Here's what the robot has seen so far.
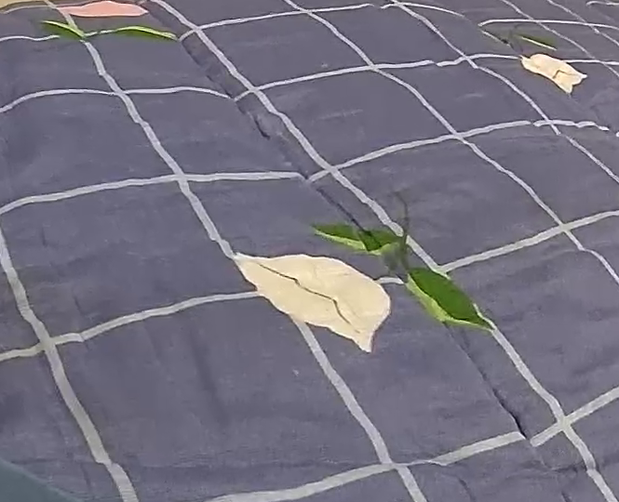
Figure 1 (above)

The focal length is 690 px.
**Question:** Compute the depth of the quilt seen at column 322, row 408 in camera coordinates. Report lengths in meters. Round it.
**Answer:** Around 0.18 metres

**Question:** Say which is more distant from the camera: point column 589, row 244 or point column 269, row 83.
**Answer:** Point column 269, row 83

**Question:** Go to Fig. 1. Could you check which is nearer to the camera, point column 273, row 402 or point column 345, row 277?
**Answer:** Point column 273, row 402

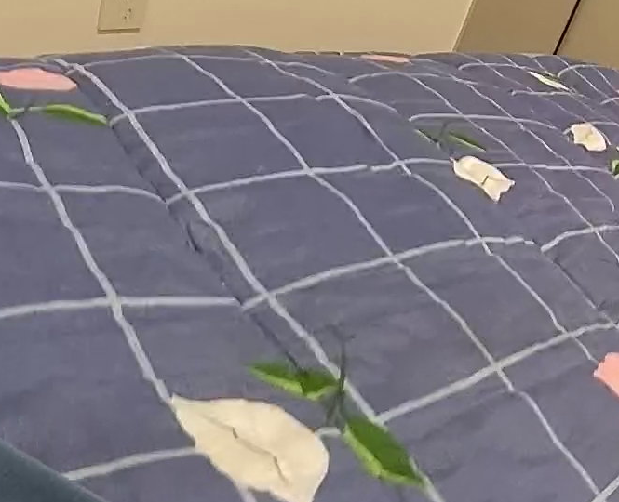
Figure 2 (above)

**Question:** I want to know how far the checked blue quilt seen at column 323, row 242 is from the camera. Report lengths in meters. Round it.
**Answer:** Around 0.30 metres

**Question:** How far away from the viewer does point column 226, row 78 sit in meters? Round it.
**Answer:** Around 0.41 metres

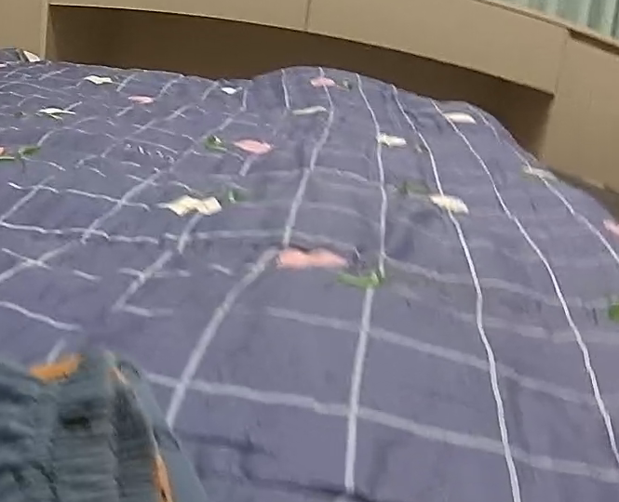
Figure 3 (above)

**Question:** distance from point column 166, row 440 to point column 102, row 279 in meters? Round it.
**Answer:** Around 0.21 metres

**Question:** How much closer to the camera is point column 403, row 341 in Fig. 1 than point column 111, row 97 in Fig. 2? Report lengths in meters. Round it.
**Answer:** 0.14 metres

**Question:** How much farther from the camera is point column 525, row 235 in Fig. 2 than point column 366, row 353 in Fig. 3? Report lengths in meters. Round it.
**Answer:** 0.08 metres

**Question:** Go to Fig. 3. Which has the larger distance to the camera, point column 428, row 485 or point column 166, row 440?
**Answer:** Point column 428, row 485

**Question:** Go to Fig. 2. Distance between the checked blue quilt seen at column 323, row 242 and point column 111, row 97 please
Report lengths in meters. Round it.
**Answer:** Around 0.14 metres

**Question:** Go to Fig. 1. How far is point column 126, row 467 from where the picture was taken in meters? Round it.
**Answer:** Around 0.16 metres

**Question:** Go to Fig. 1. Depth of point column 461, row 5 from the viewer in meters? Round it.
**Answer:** Around 0.47 metres

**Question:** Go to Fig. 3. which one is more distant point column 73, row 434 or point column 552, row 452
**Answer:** Point column 552, row 452

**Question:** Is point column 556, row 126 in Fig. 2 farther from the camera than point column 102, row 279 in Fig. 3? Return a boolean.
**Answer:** True

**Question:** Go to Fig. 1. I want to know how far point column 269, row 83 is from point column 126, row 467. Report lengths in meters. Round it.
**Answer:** Around 0.21 metres

